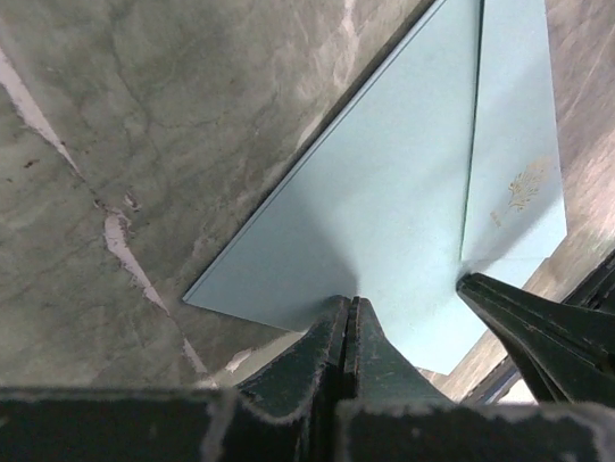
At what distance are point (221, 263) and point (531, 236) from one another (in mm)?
182

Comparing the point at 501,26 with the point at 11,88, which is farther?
the point at 501,26

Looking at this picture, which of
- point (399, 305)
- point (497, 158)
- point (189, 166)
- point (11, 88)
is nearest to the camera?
point (11, 88)

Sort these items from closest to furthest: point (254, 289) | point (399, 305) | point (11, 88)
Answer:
point (11, 88) < point (254, 289) < point (399, 305)

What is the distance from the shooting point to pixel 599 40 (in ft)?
0.531

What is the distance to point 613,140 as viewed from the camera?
24.1 cm

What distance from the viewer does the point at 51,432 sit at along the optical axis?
3.4 cm

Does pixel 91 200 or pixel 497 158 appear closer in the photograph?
pixel 91 200

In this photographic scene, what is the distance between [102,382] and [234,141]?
0.058 m

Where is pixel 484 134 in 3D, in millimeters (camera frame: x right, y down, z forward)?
(54, -29, 146)

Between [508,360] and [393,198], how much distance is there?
326 millimetres

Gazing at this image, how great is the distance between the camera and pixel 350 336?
0.362ft

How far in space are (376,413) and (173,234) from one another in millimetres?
71

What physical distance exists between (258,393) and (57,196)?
42 millimetres

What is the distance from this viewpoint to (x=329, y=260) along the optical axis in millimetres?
133

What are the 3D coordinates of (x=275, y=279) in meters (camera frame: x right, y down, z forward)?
(-0.007, 0.012, 0.122)

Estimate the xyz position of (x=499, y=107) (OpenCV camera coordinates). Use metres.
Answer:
(0.058, -0.037, 0.142)

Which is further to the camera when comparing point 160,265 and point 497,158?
point 497,158

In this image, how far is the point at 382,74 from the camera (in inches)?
4.07

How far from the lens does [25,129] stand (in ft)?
0.230

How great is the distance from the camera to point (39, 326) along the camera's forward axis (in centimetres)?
8.9

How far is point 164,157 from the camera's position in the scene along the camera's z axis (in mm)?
85

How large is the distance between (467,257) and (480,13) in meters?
0.107
